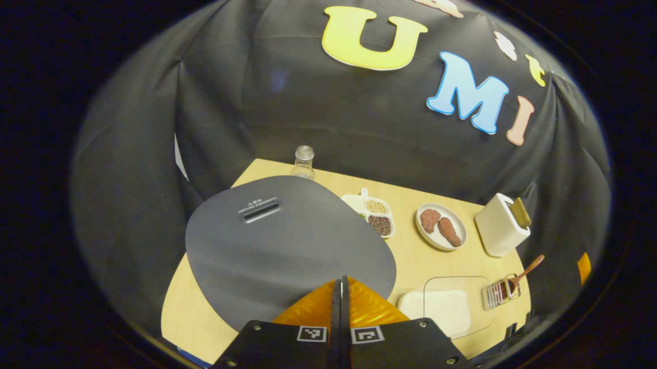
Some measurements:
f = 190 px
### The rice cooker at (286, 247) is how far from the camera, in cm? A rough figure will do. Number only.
19

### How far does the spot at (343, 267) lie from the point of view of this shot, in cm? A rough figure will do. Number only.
18

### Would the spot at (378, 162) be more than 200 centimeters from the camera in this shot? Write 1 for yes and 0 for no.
0

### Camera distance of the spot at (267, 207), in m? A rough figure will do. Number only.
0.24

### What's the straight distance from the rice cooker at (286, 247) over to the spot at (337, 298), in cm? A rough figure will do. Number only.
11

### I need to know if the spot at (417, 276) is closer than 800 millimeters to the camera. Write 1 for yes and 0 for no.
1

